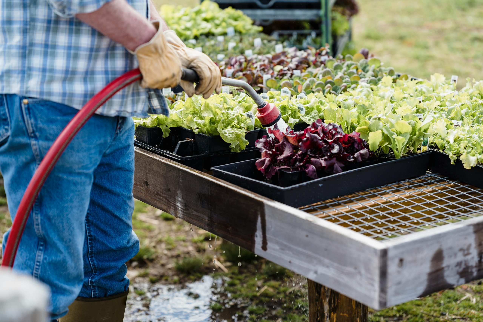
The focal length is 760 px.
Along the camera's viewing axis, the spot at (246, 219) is 1.92 m out.
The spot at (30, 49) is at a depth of 1.71 m.
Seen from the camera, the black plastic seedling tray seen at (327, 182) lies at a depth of 1.97 m.
